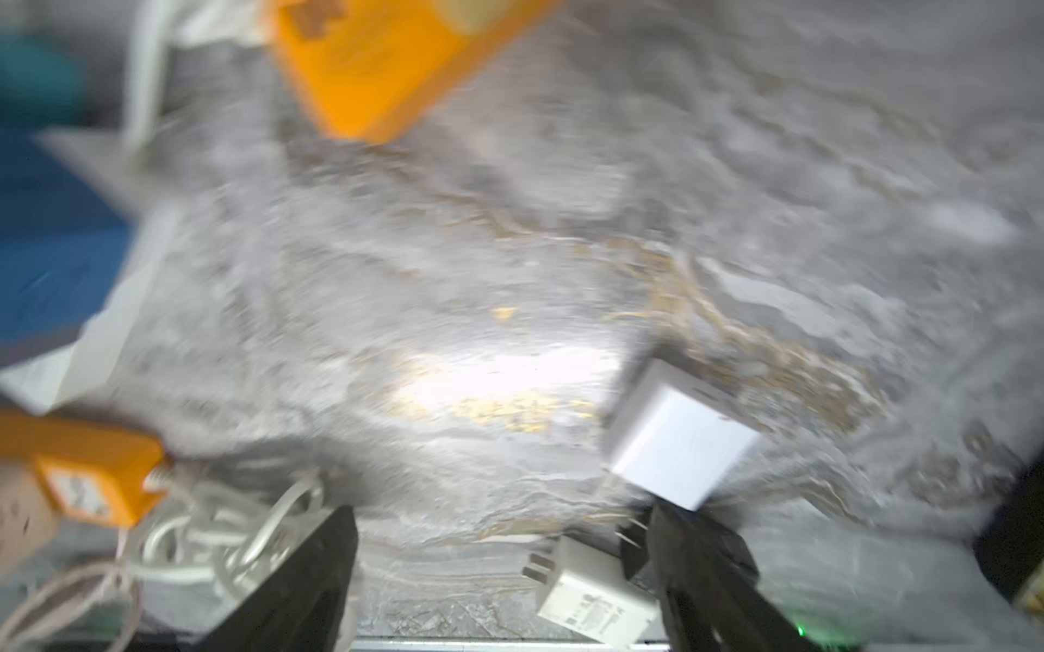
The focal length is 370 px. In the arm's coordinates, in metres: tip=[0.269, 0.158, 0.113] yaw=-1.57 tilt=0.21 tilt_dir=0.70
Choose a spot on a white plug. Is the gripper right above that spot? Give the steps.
White plug: at (589, 601)
Spot straight below the gripper: (536, 363)
Gap right in the picture ~ 0.036 m
Gap up in the picture ~ -0.130 m
Picture right, in the arm's axes = (cos(yaw), sin(yaw)) = (cos(-1.57), sin(-1.57)) = (0.001, -1.000)
Picture up, in the arm's axes = (-sin(yaw), cos(yaw)) = (1.000, 0.001)
Move = gap right * picture right + gap up * picture up = 0.036 * (0.001, -1.000) + (-0.130) * (1.000, 0.001) = (-0.130, -0.036) m
New position = tip + move = (0.269, 0.158) + (-0.130, -0.036) = (0.139, 0.122) m
Distance to move = sqrt((-0.130)**2 + (-0.036)**2) = 0.135 m
Lined up (within 0.02 m)? 0.135 >= 0.02, so no
